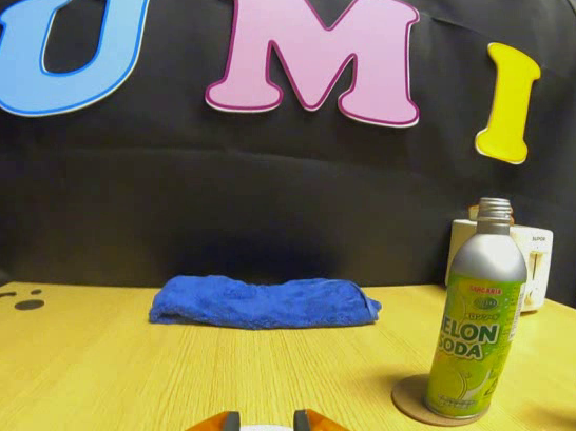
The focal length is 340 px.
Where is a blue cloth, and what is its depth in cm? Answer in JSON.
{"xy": [210, 299], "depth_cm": 46.5}
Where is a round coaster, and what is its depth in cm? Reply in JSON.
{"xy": [407, 394], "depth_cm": 25.5}
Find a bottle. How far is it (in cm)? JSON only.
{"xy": [486, 276], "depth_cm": 18.7}
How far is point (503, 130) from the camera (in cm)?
47.9
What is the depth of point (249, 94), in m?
0.450
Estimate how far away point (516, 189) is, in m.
0.525
